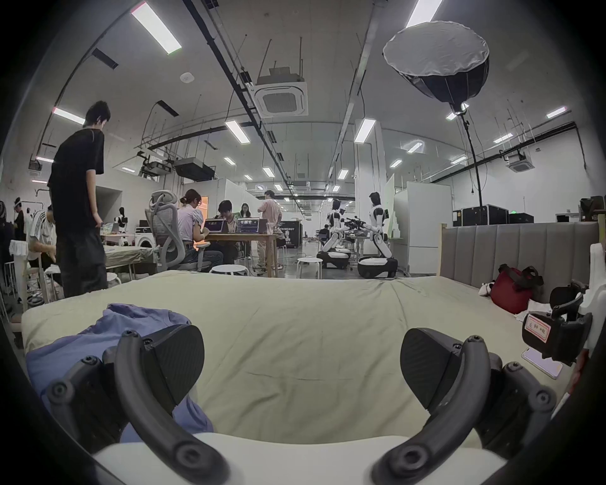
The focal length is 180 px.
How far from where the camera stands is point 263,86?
2252 mm

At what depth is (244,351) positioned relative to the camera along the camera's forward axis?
0.35m

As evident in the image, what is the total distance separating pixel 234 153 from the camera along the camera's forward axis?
6877 mm

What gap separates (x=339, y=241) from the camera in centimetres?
408.6

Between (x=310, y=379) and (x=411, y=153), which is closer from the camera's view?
(x=310, y=379)

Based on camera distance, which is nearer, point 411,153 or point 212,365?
point 212,365

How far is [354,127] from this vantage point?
567.8 cm

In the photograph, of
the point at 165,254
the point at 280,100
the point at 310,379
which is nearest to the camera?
the point at 310,379

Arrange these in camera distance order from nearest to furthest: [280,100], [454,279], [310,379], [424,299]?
[310,379], [424,299], [454,279], [280,100]

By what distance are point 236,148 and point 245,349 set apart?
7.91m

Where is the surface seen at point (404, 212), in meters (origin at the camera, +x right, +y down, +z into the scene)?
(1.966, -0.609, 3.141)

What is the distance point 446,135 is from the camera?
16.031 feet

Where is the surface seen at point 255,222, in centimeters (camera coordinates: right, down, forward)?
(-59.5, -26.1, 217.8)

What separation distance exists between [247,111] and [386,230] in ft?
13.33

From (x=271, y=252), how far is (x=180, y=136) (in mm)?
5052

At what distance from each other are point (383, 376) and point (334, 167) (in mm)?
8291

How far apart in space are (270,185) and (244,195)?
1.41 metres

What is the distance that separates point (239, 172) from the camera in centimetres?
758.7

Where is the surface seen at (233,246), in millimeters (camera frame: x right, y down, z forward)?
(-1033, 44, 2520)

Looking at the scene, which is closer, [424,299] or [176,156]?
[424,299]

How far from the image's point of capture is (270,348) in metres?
0.37

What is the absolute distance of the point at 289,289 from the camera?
0.86m

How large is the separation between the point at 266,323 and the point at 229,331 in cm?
11.8
